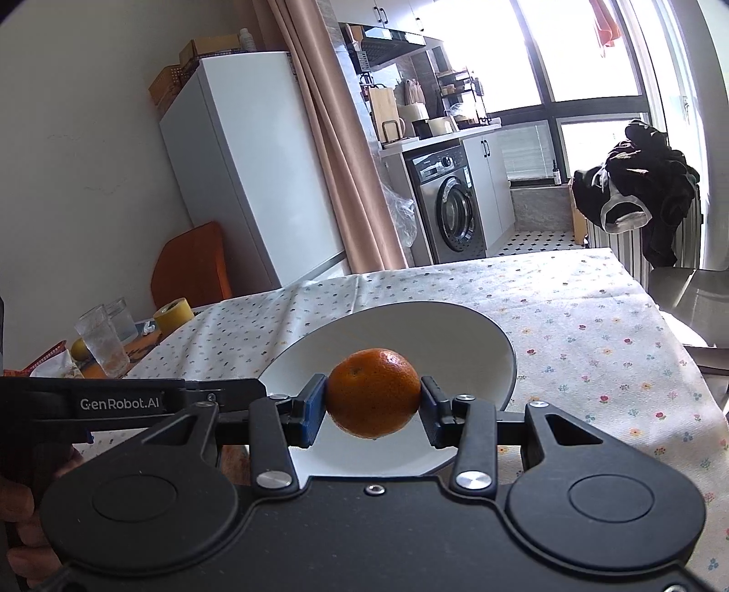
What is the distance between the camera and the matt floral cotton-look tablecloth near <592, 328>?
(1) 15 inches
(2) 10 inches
(2)
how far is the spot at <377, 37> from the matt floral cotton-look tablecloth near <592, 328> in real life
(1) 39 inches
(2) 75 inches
(2)
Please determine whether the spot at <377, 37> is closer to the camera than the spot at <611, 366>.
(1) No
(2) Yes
(1)
